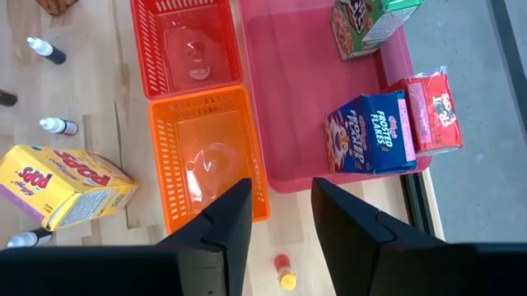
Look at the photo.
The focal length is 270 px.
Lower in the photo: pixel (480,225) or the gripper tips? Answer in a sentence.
Pixel (480,225) is lower in the photo.

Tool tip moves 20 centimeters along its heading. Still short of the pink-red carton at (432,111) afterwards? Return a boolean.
False

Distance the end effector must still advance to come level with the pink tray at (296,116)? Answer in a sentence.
Ignoring sideways offset, the pink tray at (296,116) is ahead of the fingertips along the approach axis by 255 millimeters.

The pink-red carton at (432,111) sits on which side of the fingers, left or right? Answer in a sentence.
Relative to the gripper, the pink-red carton at (432,111) is on the right.

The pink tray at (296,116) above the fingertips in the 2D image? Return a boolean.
True.

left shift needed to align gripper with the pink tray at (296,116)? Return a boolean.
False

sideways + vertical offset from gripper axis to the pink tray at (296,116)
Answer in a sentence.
Aligning the claw with the pink tray at (296,116) in the tool frame takes 34 millimeters right and 31 millimeters down.

